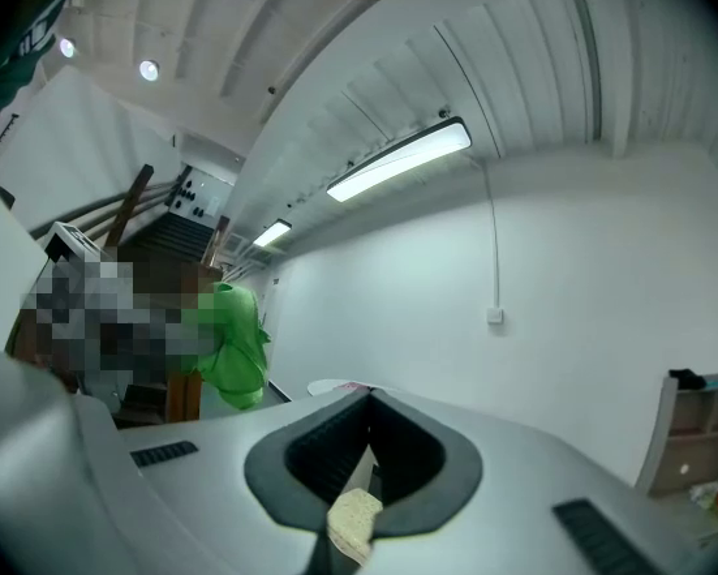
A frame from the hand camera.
Q: Roughly how far is the green cloth seen at [235, 344] from the point at [484, 218] in the actual scene?
A: 4.9 feet
Q: Is the point at [332, 170] nearer to the camera than the point at [493, 194], or the other way round?
A: the point at [493, 194]
Q: From the camera, how far is the point at [501, 228]?
A: 3.5 feet
Q: is the green cloth seen at [235, 344] behind the point at [378, 231] depth-wise
A: no
Q: I need the actual distance from the point at [493, 194] to the point at [378, 231], not the on-screen one.
A: 3.5 feet
Q: Is the point at [484, 218] less than 7 feet away from where the picture was taken?
A: yes
Q: Distance of the point at [430, 273] from the lens?
A: 4.5 feet
Q: How far from the camera would you say the point at [283, 374] is?
A: 8.3 feet
